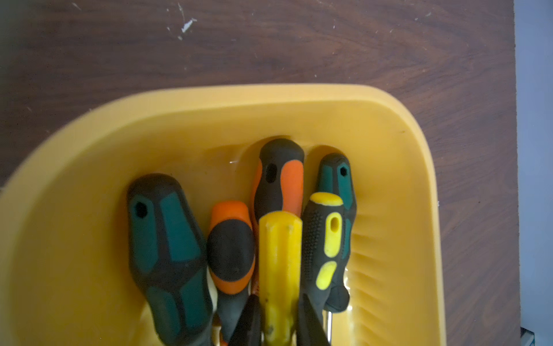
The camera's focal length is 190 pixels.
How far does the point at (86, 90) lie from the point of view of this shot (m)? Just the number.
0.09
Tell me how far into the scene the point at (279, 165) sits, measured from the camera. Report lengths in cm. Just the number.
10
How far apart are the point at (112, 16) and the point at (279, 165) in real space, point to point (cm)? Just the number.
11
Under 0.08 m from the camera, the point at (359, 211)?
No
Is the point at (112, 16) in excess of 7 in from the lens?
No
